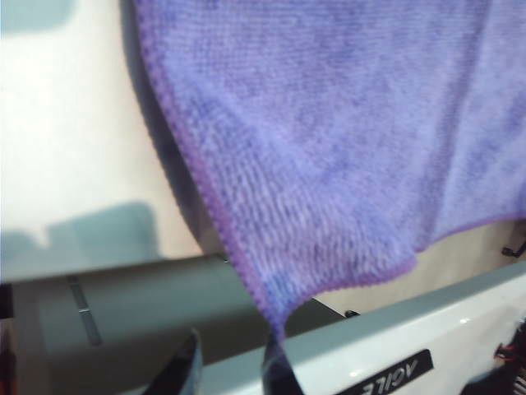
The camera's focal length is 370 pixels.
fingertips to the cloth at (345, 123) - 3.2 inches
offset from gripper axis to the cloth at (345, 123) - right by 1.4 inches and up by 1.5 inches
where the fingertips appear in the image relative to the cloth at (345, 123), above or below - below
